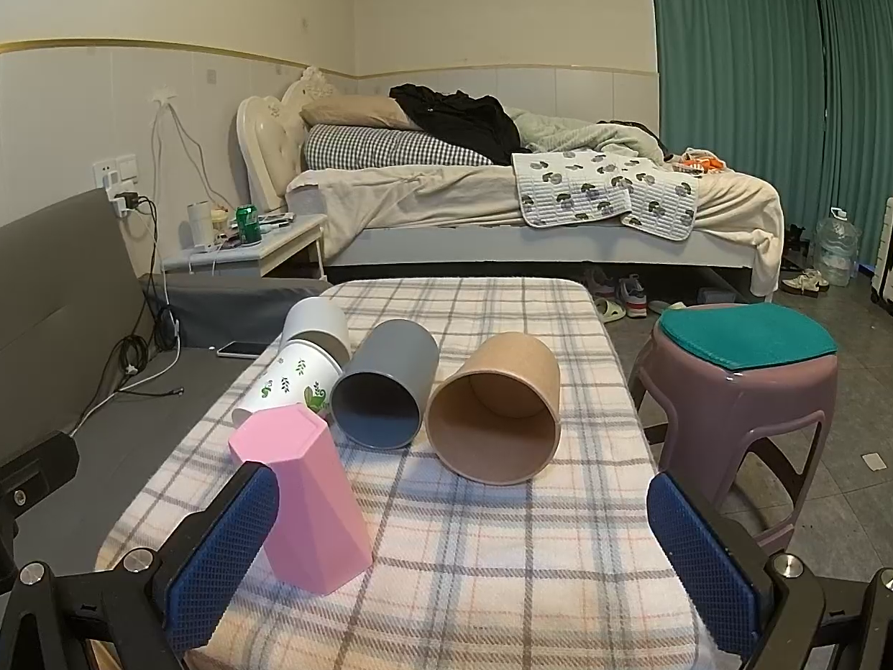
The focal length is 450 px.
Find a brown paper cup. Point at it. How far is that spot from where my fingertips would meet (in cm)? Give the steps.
Where the fingertips would meet: at (467, 462), depth ≈ 12.9 cm
Brown paper cup: at (498, 414), depth ≈ 35.0 cm
Ahead = object depth − fingertip depth = 35.0 − 12.9 = 22.1 cm
Right of the fingertips ≈ 2.7 cm
Down from the fingertips ≈ 2.3 cm
Distance = √(ahead² + right² + down²) = √(22.1² + 2.7² + 2.3²) = 22.4 cm
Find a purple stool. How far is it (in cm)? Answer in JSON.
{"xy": [739, 389], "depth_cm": 47.3}
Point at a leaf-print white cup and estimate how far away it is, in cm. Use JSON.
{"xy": [292, 385], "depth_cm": 31.4}
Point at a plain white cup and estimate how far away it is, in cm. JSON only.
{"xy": [315, 324], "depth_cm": 38.1}
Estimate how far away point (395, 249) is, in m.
1.58
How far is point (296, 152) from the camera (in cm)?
167.2
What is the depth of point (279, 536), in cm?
19.6
